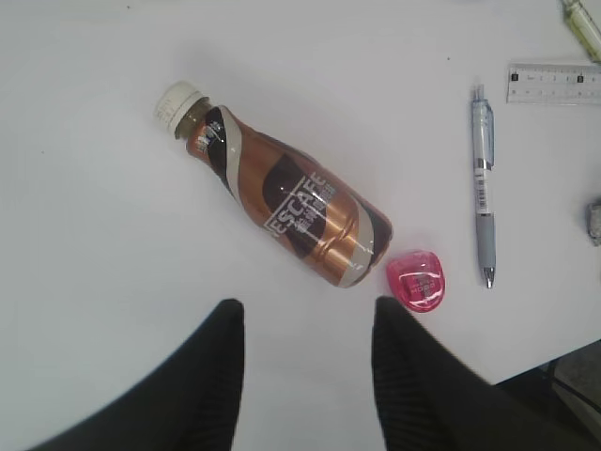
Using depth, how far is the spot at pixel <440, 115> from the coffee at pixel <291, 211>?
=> Around 147 mm
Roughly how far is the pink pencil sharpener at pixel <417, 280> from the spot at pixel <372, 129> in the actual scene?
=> Around 113 mm
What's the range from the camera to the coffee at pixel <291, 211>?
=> Around 276 mm
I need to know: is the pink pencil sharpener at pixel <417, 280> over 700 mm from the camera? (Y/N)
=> N
